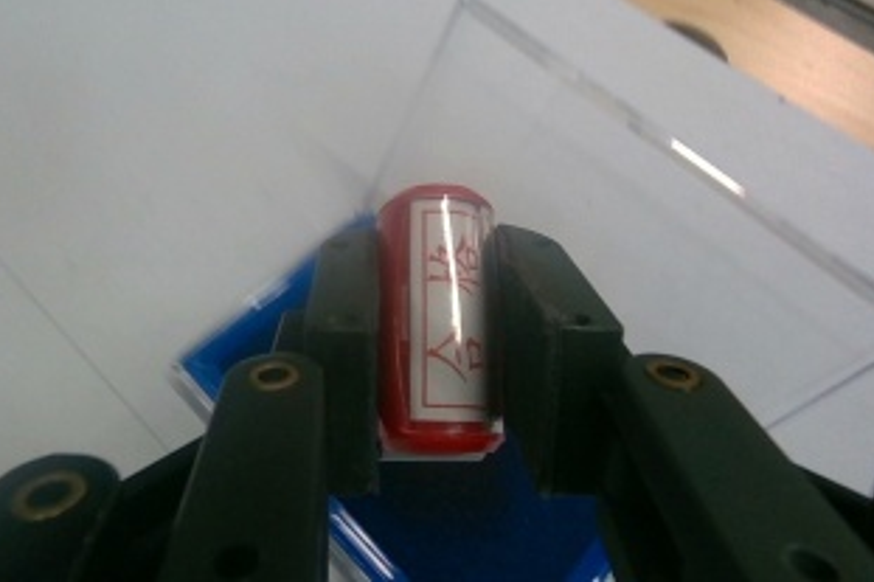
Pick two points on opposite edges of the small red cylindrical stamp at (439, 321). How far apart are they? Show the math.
True span ≈ 4.1 cm
Opposite edges: (437, 186), (441, 453)
Span in pixels = √((441 − 437)² + (453 − 186)²) = 267 px
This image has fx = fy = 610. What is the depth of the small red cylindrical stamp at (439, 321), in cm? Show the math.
Distance from the camera = focal length × true span / span in pixels = 610 × 4.1 / 267 = 9.4 cm
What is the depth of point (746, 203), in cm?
26.0
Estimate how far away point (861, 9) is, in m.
1.436
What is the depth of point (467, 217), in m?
0.097
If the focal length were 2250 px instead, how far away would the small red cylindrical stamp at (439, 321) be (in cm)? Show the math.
Distance from the camera = focal length × true span / span in pixels = 2250 × 4.1 / 267 = 34.6 cm
